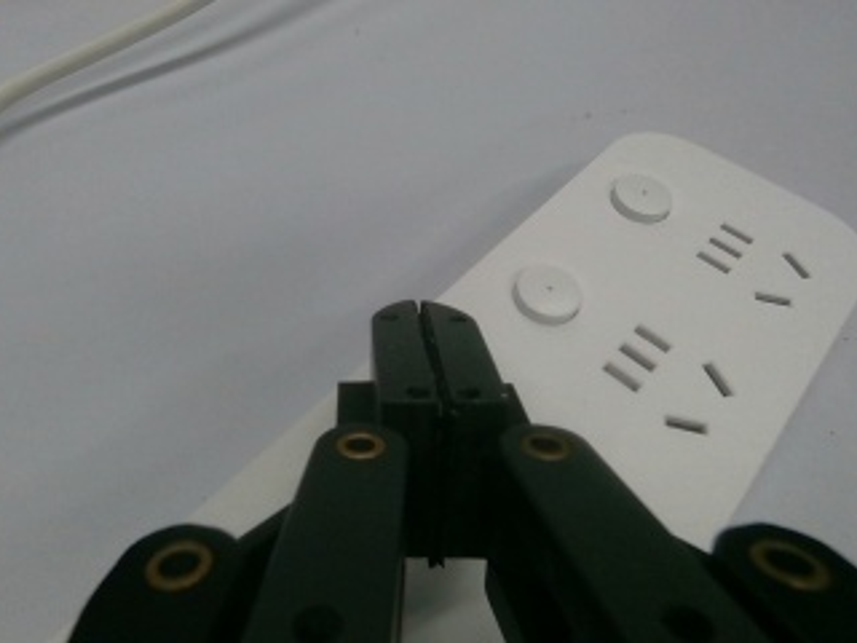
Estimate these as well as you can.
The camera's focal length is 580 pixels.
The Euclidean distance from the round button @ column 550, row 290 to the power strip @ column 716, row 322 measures 3.6 cm.
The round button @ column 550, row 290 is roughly 1.5 cm across.
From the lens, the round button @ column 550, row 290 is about 12.5 cm away.
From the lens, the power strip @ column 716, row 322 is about 12.4 cm away.
